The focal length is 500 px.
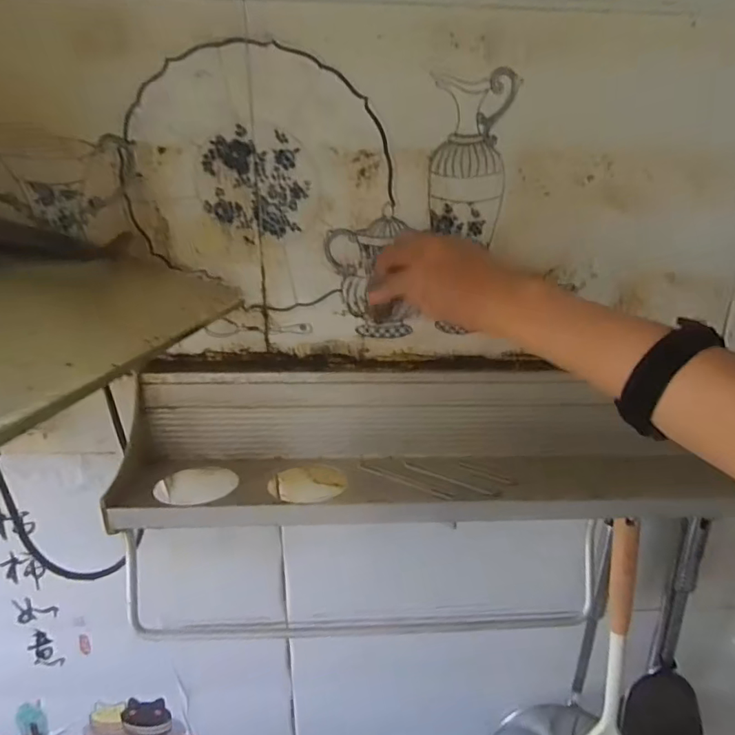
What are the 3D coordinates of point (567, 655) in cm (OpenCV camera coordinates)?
(24.6, 35.5, 58.3)

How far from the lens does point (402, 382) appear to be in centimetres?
47.3

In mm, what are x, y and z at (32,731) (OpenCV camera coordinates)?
(-418, 454, 605)

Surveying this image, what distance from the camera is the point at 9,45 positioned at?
430 millimetres

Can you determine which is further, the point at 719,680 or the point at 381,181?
the point at 719,680

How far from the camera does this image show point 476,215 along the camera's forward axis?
46.3 centimetres

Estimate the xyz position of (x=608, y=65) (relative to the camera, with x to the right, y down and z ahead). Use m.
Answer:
(0.204, -0.253, 0.441)

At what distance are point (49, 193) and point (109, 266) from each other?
84 millimetres

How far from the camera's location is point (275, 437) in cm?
47.8

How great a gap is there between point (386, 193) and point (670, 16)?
27.0 centimetres

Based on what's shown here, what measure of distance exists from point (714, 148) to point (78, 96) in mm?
541

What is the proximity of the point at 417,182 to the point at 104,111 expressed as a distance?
0.262 meters

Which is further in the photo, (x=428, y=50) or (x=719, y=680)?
(x=719, y=680)

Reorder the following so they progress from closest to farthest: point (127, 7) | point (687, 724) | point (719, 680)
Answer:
point (127, 7)
point (687, 724)
point (719, 680)

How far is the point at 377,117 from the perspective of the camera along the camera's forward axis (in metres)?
0.443

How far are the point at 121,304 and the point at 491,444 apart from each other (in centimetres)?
36.4

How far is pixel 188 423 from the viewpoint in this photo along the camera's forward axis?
1.544 feet

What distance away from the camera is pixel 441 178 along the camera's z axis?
17.95 inches

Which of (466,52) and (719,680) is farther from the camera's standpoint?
(719,680)

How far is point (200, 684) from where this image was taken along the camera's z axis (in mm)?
599

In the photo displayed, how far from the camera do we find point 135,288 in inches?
17.86

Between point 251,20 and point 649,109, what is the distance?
0.341 metres

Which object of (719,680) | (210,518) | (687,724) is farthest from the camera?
(719,680)
